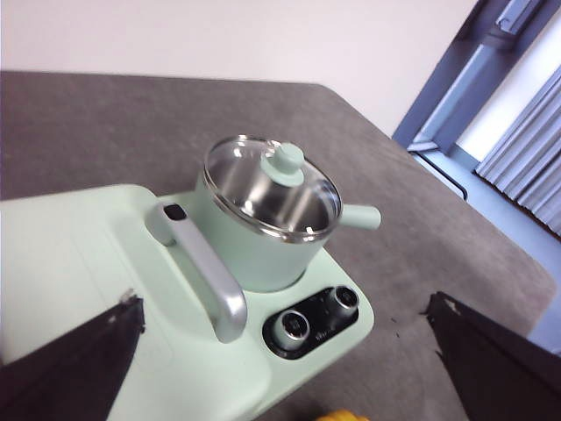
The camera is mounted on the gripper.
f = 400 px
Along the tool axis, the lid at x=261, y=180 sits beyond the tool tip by 11.0 inches.
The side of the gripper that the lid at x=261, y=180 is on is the left.
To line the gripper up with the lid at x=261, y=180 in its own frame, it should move 1.1 inches left and 1.6 inches down.
